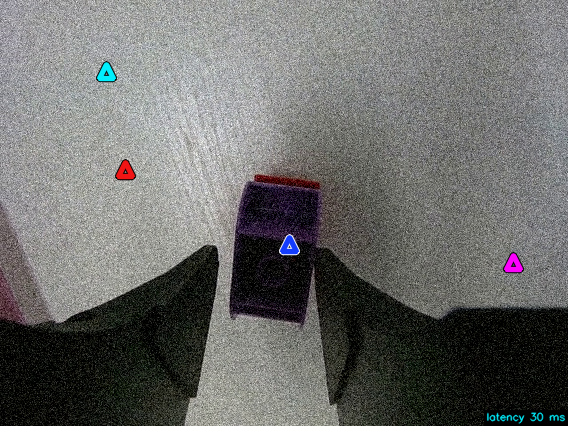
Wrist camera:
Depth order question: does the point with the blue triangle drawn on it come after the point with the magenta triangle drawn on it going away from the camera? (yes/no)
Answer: No.
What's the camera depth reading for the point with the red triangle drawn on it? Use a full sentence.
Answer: The distance between the lens and the point with the red triangle drawn on it is 198 mm.
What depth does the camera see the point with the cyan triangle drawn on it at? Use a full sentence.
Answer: From the viewpoint of this photo, the point with the cyan triangle drawn on it is 186 mm away.
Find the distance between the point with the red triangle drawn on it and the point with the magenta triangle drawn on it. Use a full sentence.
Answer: Going straight from the point with the red triangle drawn on it to the point with the magenta triangle drawn on it covers 224 mm.
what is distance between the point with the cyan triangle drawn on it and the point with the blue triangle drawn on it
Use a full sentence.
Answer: Going straight from the point with the cyan triangle drawn on it to the point with the blue triangle drawn on it covers 140 mm.
